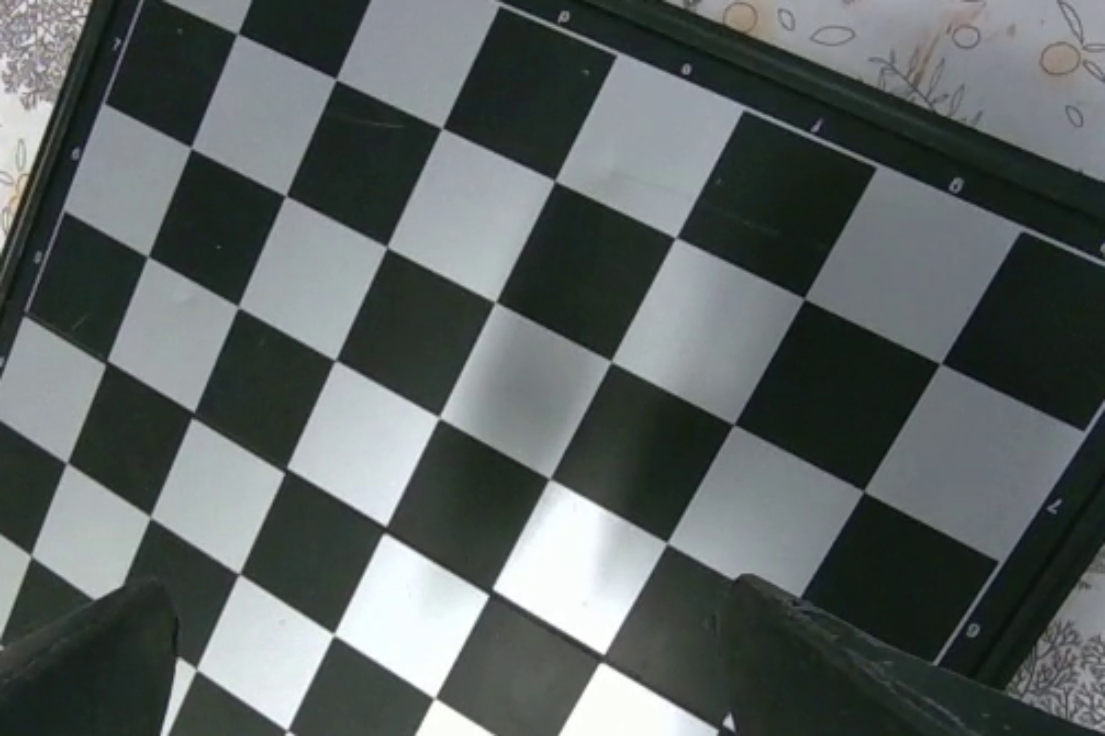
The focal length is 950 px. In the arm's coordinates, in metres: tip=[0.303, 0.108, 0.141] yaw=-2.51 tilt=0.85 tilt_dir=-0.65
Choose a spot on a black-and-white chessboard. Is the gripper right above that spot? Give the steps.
Black-and-white chessboard: at (528, 319)
Where the gripper would land: (583, 518)
Error right in the image ~ -0.015 m
Error up in the image ~ 0.054 m
Image right, in the arm's axes = (cos(yaw), sin(yaw)) = (cos(-2.51), sin(-2.51)) = (-0.807, -0.590)
Image up, in the arm's axes = (-sin(yaw), cos(yaw)) = (0.590, -0.807)
Move = error right * image right + error up * image up = -0.015 * (-0.807, -0.590) + 0.054 * (0.590, -0.807) = (0.044, -0.035) m
Target = tip + move = (0.303, 0.108) + (0.044, -0.035) = (0.347, 0.073) m
Length of the move = sqrt(0.044**2 + (-0.035)**2) = 0.056 m
Lined up (within 0.02 m)? 0.056 >= 0.02, so no
